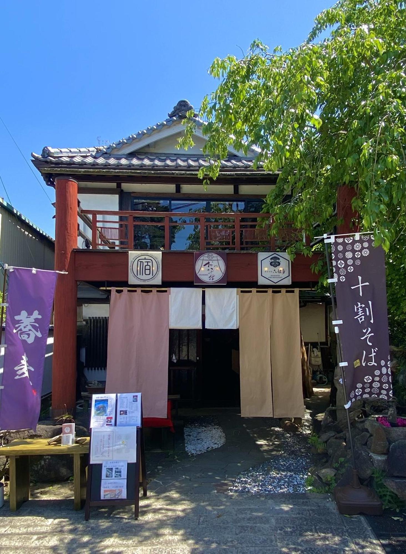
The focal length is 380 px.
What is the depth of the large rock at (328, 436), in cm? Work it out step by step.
Edge pixels: (320, 441), (333, 431)
True size ≈ 29.7 cm
Size in the image = √((333 − 320)² + (441 − 431)²) = 16 px
Depth = focal length × true size ÷ size in the image = 380 × 29.7 ÷ 16 = 705.4 cm
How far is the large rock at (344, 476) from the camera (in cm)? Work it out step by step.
Edge pixels: (350, 465), (339, 486)
True size ≈ 32.2 cm
Size in the image = √((350 − 339)² + (486 − 465)²) = 24 px
Depth = focal length × true size ÷ size in the image = 380 × 32.2 ÷ 24 = 509.8 cm
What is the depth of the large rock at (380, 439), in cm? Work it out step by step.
Edge pixels: (381, 425), (376, 454)
True size ≈ 40.2 cm
Size in the image = √((381 − 376)² + (454 − 425)²) = 29 px
Depth = focal length × true size ÷ size in the image = 380 × 40.2 ÷ 29 = 526.8 cm
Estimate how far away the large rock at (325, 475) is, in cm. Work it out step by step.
Edge pixels: (316, 473), (336, 473)
True size ≈ 28.7 cm
Size in the image = 336 − 316 = 20 px
Depth = focal length × true size ÷ size in the image = 380 × 28.7 ÷ 20 = 545.3 cm
